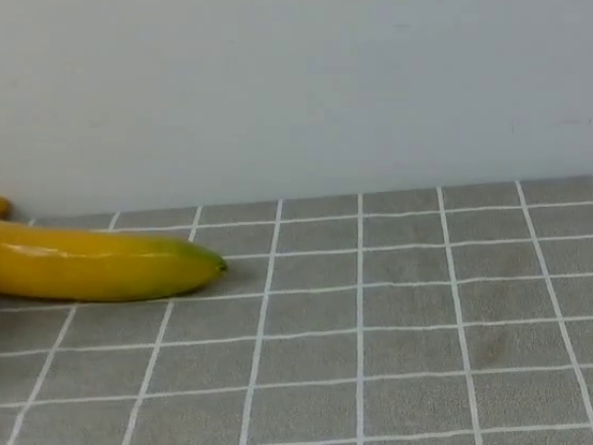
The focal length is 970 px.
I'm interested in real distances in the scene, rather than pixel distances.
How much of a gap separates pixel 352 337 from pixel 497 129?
192 millimetres

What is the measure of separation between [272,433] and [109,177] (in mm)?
262

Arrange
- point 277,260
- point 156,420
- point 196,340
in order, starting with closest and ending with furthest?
point 156,420 → point 196,340 → point 277,260

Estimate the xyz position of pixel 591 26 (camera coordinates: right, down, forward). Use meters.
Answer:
(0.167, -0.112, 0.546)

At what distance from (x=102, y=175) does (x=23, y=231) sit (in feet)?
0.34

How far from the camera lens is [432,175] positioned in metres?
0.60

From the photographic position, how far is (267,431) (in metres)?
0.40

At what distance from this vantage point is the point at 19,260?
507 millimetres

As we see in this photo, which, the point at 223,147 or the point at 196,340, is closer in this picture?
the point at 196,340

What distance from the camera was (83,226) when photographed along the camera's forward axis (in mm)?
610

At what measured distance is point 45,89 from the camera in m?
0.59

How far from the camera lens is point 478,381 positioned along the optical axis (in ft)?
1.36

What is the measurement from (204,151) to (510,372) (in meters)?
0.26

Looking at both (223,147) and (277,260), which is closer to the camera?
(277,260)

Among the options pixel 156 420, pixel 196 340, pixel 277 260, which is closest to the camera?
pixel 156 420

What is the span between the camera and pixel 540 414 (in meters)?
0.39

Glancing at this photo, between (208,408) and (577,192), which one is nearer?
(208,408)

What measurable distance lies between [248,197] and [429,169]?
0.11 meters

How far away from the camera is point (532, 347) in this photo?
16.98 inches

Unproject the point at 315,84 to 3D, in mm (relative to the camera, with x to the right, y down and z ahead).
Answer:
(12, -80, 575)

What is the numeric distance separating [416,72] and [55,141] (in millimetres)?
218

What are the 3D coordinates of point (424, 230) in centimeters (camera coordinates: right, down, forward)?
(7.2, 0.4, 55.0)

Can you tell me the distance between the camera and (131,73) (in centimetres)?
57.9
